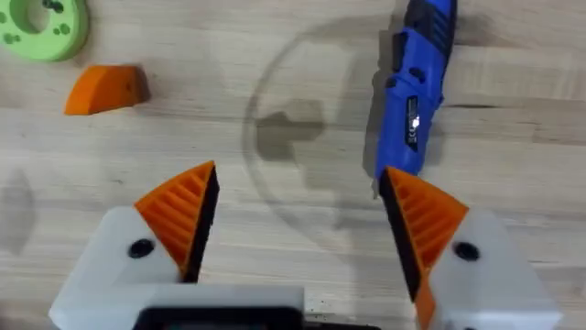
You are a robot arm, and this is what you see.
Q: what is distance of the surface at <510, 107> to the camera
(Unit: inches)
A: In camera coordinates, the surface at <510, 107> has a depth of 13.4 inches.
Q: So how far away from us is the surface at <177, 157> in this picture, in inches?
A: From where the picture was taken, the surface at <177, 157> is about 14.4 inches away.
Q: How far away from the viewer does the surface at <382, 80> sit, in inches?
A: The depth at the surface at <382, 80> is 13.3 inches.
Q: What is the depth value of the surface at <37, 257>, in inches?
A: The z-distance from the camera to the surface at <37, 257> is 16.0 inches.
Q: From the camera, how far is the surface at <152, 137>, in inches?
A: In this image, the depth of the surface at <152, 137> is roughly 14.2 inches.
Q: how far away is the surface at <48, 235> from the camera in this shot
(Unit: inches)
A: Looking through the camera, the surface at <48, 235> is about 15.6 inches away.
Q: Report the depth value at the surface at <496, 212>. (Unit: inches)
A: The range from the camera to the surface at <496, 212> is 14.6 inches.
